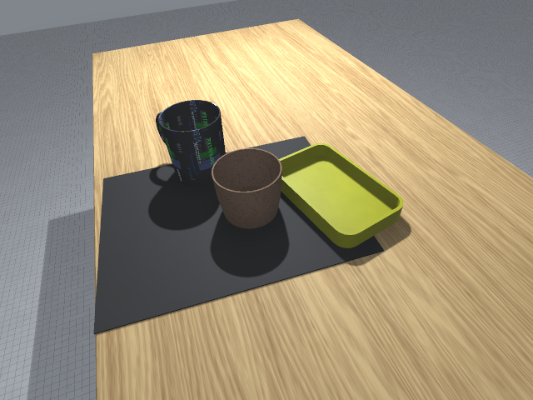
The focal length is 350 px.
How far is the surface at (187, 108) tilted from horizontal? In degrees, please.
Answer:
89 deg
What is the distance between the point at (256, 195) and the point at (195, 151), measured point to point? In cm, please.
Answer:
12.9 cm
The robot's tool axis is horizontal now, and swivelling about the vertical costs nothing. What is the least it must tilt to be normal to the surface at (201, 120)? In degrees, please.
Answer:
1 deg
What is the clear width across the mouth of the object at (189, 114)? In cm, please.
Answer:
8.5 cm
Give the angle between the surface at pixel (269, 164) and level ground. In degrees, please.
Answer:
87 deg
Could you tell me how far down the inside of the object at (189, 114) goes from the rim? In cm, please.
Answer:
9.4 cm
